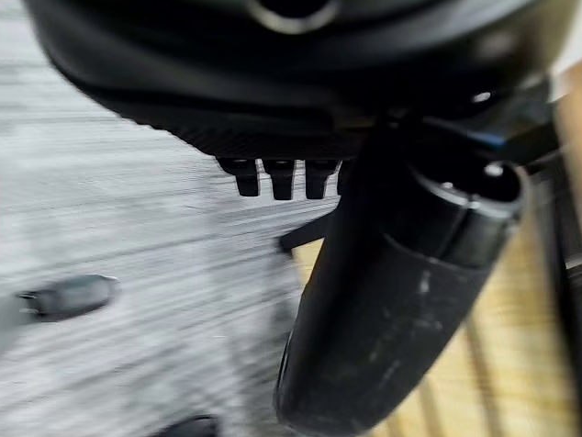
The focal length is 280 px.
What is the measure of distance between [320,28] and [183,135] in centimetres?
4.8

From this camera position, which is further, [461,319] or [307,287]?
[307,287]

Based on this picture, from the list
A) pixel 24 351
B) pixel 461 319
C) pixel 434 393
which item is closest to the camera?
pixel 461 319

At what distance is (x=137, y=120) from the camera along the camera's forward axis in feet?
0.21

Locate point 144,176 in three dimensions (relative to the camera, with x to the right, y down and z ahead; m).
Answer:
(-0.316, -0.090, 0.626)

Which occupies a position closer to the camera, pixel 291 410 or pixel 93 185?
pixel 291 410

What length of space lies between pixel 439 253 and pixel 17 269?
2.217 feet

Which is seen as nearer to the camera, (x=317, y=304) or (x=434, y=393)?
(x=317, y=304)

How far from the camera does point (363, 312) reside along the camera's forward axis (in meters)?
0.06

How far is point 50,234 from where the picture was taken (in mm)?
531

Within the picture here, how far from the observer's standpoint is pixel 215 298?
630mm

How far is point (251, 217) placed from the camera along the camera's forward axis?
711 millimetres

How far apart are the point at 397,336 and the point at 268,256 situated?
65.5 cm

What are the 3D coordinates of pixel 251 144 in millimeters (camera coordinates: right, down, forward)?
(-11, -20, 79)

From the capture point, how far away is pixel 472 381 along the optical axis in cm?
30.1

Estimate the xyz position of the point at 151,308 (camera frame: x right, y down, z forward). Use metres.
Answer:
(-0.280, 0.183, 0.574)

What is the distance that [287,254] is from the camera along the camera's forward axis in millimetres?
729

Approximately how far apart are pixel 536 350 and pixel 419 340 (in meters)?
0.26

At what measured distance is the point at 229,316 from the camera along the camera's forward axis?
0.63 m

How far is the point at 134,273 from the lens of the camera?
0.57 meters

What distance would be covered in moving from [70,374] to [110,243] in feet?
0.77

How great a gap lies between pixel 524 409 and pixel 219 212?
61.6 centimetres

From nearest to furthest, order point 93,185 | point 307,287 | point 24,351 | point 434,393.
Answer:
point 307,287
point 434,393
point 24,351
point 93,185
